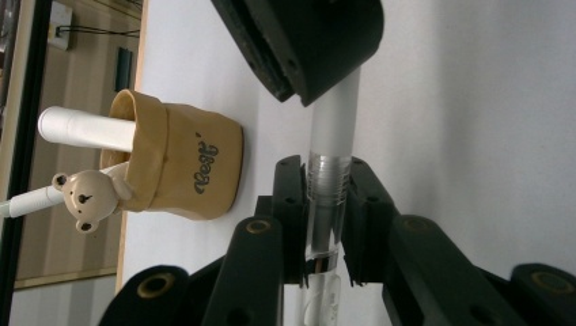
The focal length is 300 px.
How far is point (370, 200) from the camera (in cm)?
7.6
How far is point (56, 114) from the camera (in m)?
0.189
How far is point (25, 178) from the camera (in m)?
0.944
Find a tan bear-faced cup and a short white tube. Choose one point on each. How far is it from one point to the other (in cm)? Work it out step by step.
Tan bear-faced cup: at (185, 158), depth ≈ 18.3 cm
Short white tube: at (71, 127), depth ≈ 18.6 cm
Gap across the image ≈ 7.7 cm
Depth gap = 18.6 − 18.3 = 0.3 cm
Straight-line distance = √(gap across the image² + depth gap²) = √(7.7² + 0.3²) = 7.7 cm
